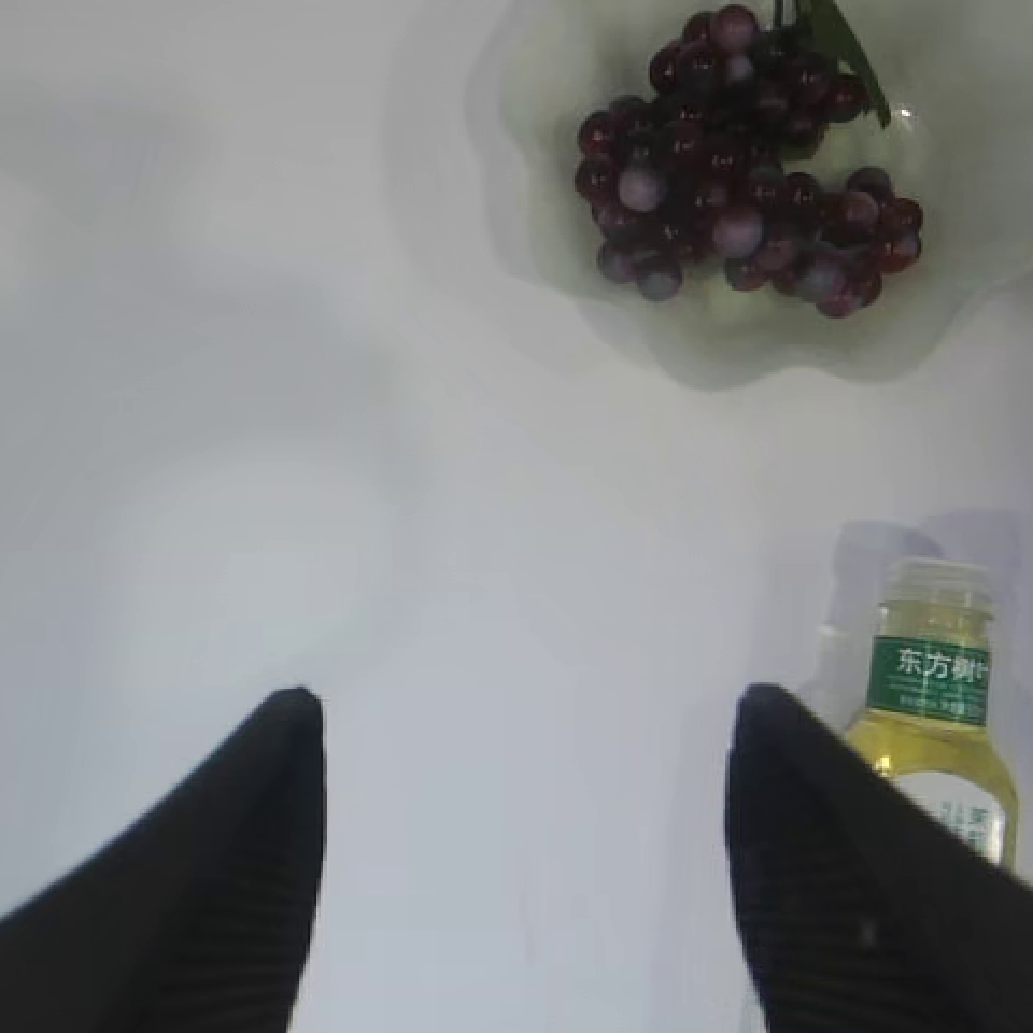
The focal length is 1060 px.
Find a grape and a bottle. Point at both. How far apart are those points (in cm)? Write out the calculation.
Grape: pixel (741, 227), depth ≈ 38.0 cm
Bottle: pixel (922, 737), depth ≈ 37.4 cm
Difference in the image plane ≈ 19.1 cm
Depth difference = 38.0 − 37.4 = 0.6 cm
Distance = √(difference in the image plane² + depth difference²) = √(19.1² + 0.6²) = 19.1 cm
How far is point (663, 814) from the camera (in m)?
0.42
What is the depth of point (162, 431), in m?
0.47
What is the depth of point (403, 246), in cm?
47.4
